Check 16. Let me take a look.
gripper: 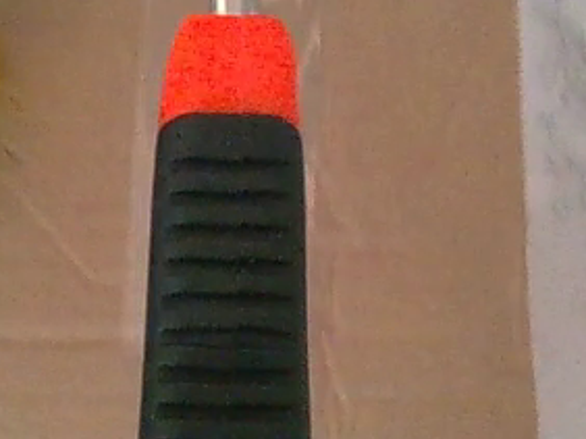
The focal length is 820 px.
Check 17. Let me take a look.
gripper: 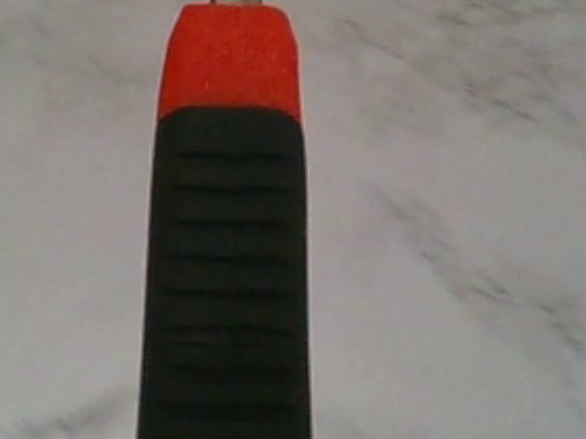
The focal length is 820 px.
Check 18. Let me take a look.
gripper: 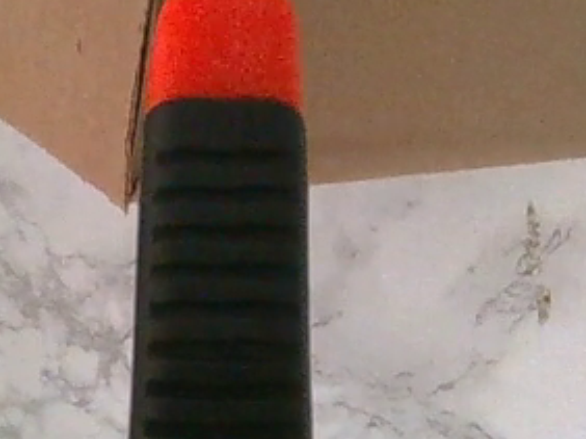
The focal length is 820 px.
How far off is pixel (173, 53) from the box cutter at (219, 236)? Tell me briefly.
That's roughly 1.7 cm.
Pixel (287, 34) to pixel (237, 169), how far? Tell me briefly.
About 1.4 cm, straight-line.
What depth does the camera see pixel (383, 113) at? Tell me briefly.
Roughly 15.2 cm from the viewpoint.
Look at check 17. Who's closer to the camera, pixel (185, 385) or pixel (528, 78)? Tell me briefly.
Pixel (185, 385), I think.
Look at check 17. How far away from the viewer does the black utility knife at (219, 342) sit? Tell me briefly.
Close to 6.6 cm.
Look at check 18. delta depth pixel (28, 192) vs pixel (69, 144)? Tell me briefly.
Looks like 33.6 cm.
